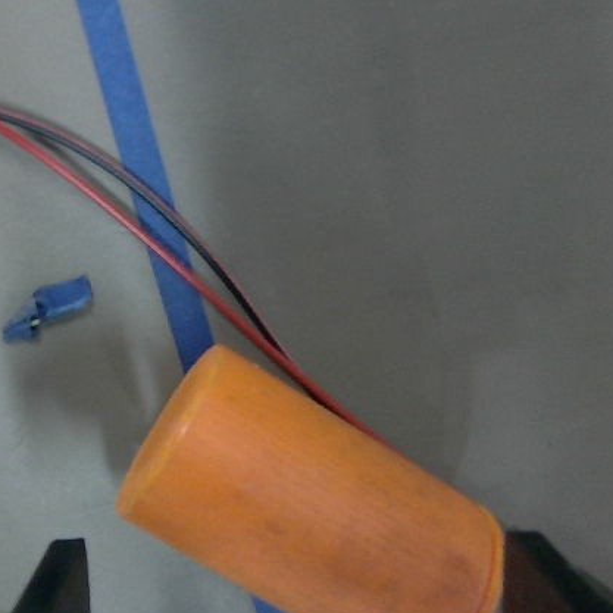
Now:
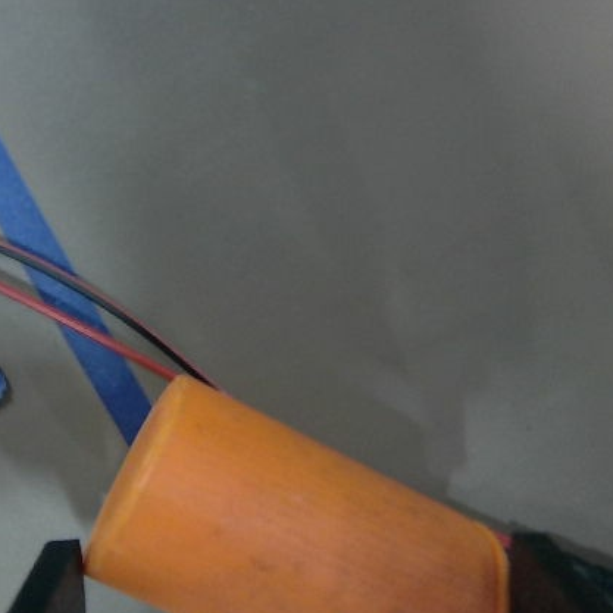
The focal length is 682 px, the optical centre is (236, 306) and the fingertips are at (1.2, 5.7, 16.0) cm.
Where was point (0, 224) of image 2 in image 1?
[120, 150]
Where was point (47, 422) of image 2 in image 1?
[118, 339]
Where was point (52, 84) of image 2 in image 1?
[196, 33]
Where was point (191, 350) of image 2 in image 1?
[263, 303]
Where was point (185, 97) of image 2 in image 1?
[313, 72]
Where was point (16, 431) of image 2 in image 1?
[89, 343]
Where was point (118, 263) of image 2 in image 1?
[216, 210]
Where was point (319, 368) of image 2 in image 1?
[374, 345]
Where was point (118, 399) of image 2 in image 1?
[186, 332]
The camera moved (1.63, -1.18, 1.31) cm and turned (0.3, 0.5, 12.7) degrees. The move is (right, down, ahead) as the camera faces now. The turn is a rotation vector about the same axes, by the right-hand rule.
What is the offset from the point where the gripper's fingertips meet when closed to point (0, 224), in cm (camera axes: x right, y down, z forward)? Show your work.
In image 1: (120, 150)
Lens distortion: small
Without the rotation = (120, 150) rotated by (-0.3, -0.5, -12.7) degrees = (83, 183)
Disparity in x = 83 - 0 = 83 px
Pixels from centre = 83 - 236 = -153 px
Depth = (focal length * move right - pixels from centre * move ahead) / disparity = (682 * 1.63 - (-153) * 1.31) / 83 = (1111.66 - (-200.43)) / 83 = 1312.09 / 83 = 15.8 cm
Right of the camera = (x - centre x) * depth / focal length = (0 - 236) * 15.8 / 682 = -5.5 cm
Down from the camera = (y - centre y) * depth / focal length = (224 - 306) * 15.8 / 682 = -1.9 cm
From the fingertips = (right, down, depth) - fingertips = (-5.5, -1.9, 15.8) - (1.2, 5.7, 16.0) = (-6.7, -7.6, -0.2) cm
Between the fingers? no
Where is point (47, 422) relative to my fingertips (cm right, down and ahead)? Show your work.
In image 1: (118, 339)
Lens distortion: small
Without the rotation = (118, 339) rotated by (-0.3, -0.5, -12.7) degrees = (122, 368)
Disparity in x = 122 - 47 = 75 px
Pixels from centre = 122 - 236 = -114 px
Depth = (focal length * move right - pixels from centre * move ahead) / disparity = (682 * 1.63 - (-114) * 1.31) / 75 = (1111.66 - (-149.34)) / 75 = 1261 / 75 = 16.8 cm
Right of the camera = (x - centre x) * depth / focal length = (47 - 236) * 16.8 / 682 = -4.7 cm
Down from the camera = (y - centre y) * depth / focal length = (422 - 306) * 16.8 / 682 = 2.9 cm
From the fingertips = (right, down, depth) - fingertips = (-4.7, 2.9, 16.8) - (1.2, 5.7, 16.0) = (-5.9, -2.8, 0.8) cm
Between the fingers? no
